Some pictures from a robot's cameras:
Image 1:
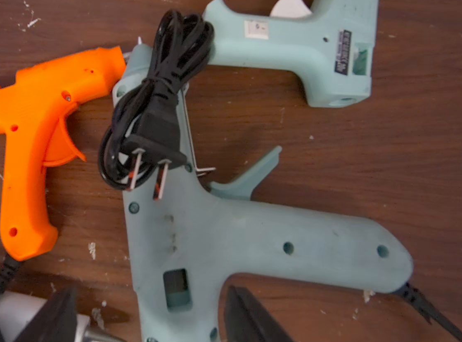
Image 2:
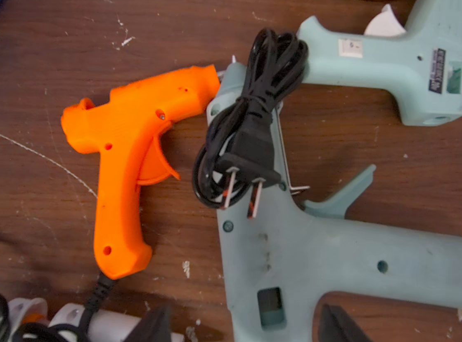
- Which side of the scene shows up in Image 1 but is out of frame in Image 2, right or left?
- right
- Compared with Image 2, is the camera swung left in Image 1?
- no
